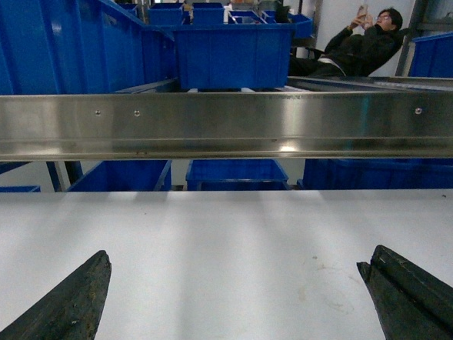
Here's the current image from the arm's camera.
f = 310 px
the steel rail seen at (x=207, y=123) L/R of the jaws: Left.
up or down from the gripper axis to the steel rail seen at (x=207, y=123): Down.
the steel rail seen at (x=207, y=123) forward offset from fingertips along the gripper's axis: 0.373 m.
